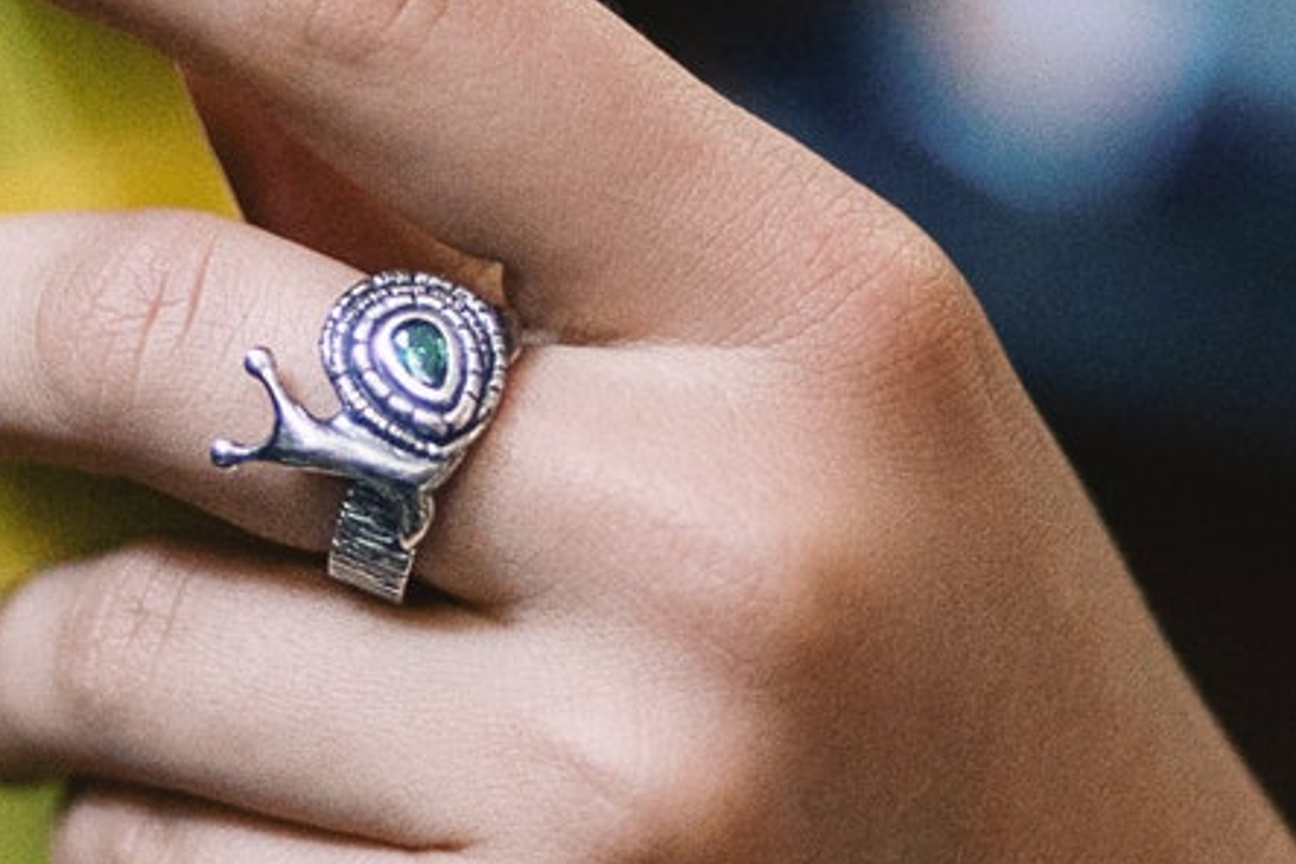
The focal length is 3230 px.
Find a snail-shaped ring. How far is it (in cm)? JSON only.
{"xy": [389, 415], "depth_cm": 22.3}
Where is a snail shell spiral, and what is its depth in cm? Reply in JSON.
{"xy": [415, 360], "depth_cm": 22.5}
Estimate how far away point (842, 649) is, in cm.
23.4
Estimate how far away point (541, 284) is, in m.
0.234
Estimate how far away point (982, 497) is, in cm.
24.1
